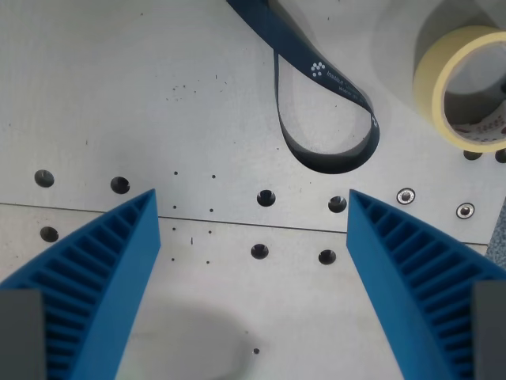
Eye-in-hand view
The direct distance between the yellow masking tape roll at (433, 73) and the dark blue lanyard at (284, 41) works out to 12 centimeters.
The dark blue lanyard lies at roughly 39 centimeters from the camera.
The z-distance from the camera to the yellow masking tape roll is 37 centimeters.
